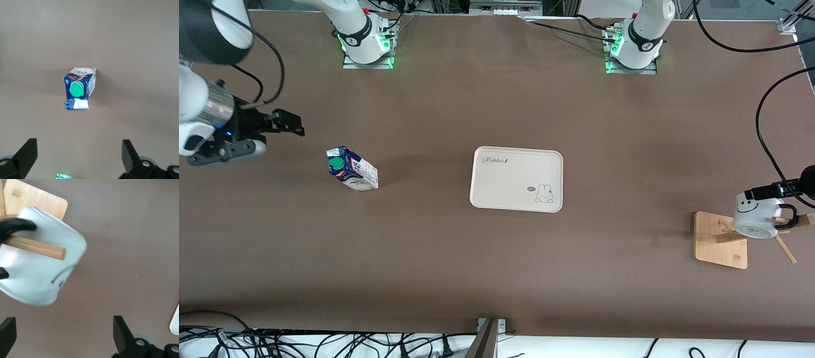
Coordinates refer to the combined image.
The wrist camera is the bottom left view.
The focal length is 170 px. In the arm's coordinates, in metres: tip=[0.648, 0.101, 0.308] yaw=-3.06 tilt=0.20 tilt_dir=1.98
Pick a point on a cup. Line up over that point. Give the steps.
Cup: pixel (36, 270)
Going straight down, the gripper lands at: (65, 249)
Error right in the image ≈ -0.027 m
Error up in the image ≈ 0.049 m, after correcting for the viewing angle (in raw pixels, the point is below the landing spot)
Image right, in the arm's axes = (cos(yaw), sin(yaw)) = (cos(-3.06), sin(-3.06)) = (-0.997, -0.082)
Image up, in the arm's axes = (-sin(yaw), cos(yaw)) = (0.082, -0.997)
Move = error right × image right + error up × image up = -0.027 × (-0.997, -0.082) + 0.049 × (0.082, -0.997) = (0.031, -0.047) m
New position = tip + move = (0.648, 0.101) + (0.031, -0.047) = (0.679, 0.054) m
Distance to move = √(0.031² + (-0.047)²) = 0.056 m
Already lined up (within 0.02 m)? 0.056 ≥ 0.02, so no
